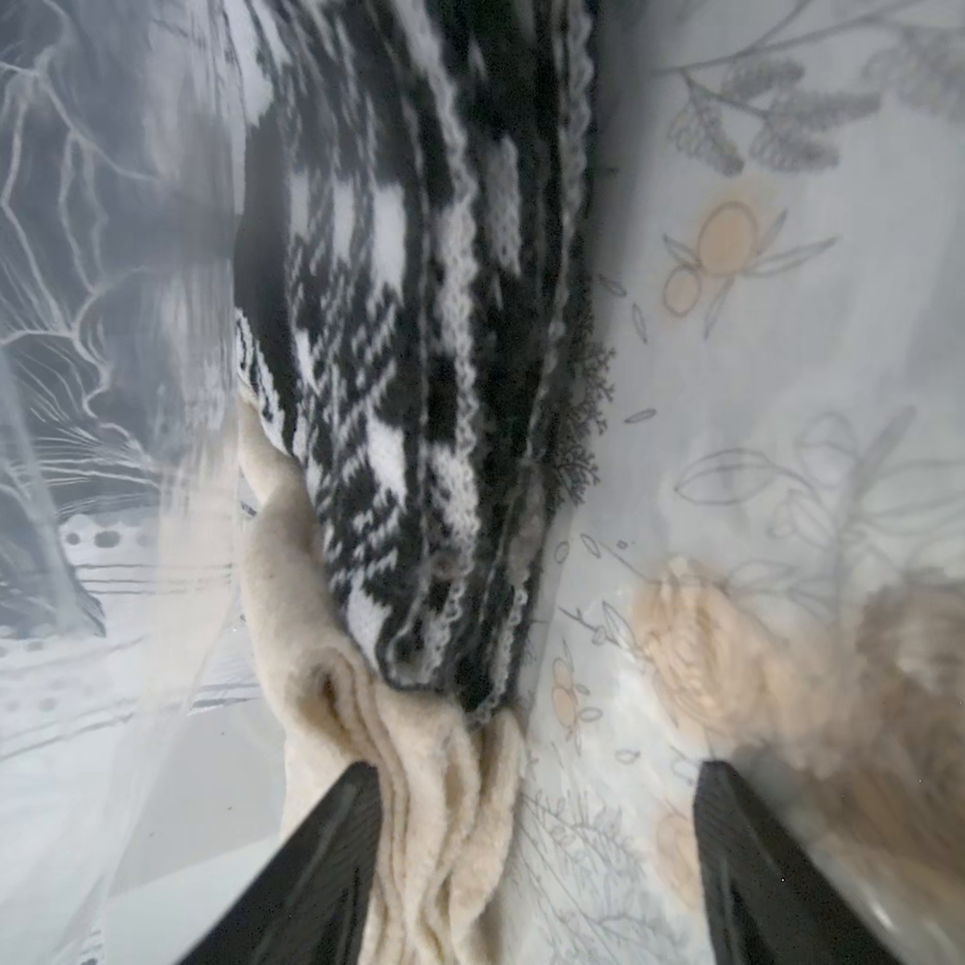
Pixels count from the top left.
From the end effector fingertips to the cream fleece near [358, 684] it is 2.3 inches.
